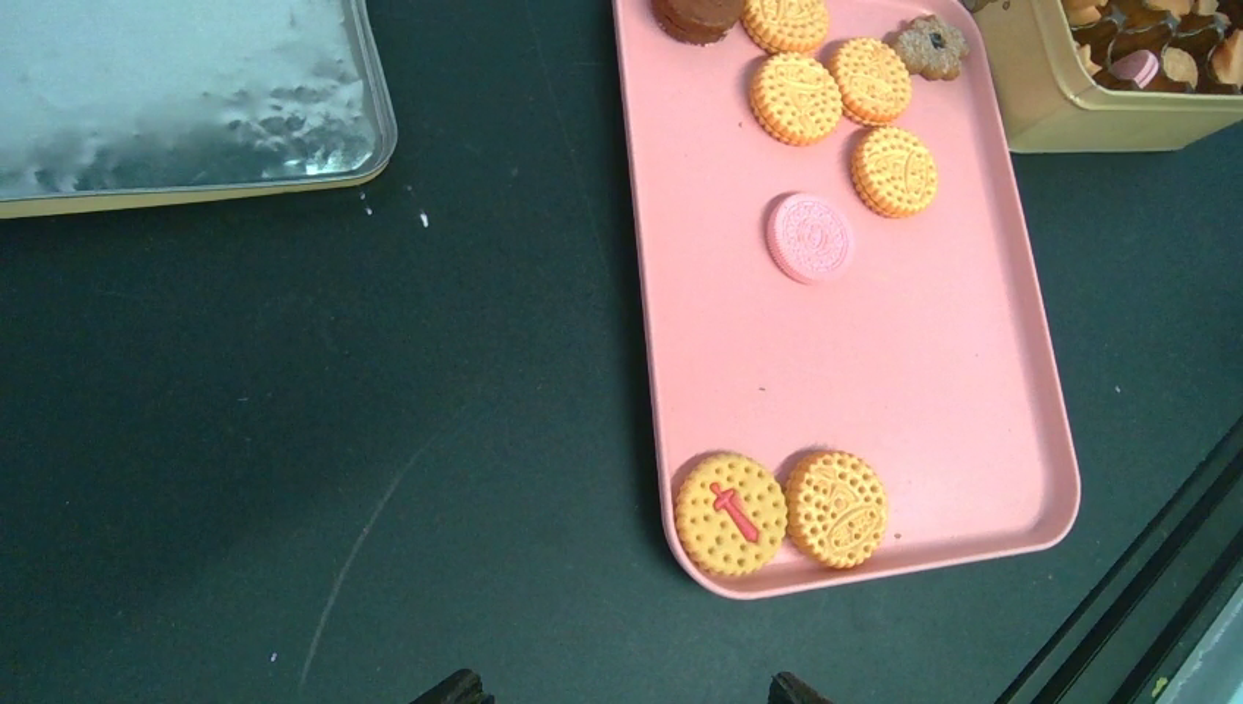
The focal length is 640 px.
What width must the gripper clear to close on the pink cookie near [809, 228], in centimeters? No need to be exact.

4 centimeters

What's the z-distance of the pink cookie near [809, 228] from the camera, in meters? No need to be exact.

0.30 meters

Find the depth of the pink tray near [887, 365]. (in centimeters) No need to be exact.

30 centimeters

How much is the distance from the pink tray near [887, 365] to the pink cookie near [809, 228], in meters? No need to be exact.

0.08 meters

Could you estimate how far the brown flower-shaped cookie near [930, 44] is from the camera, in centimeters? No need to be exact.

34 centimeters

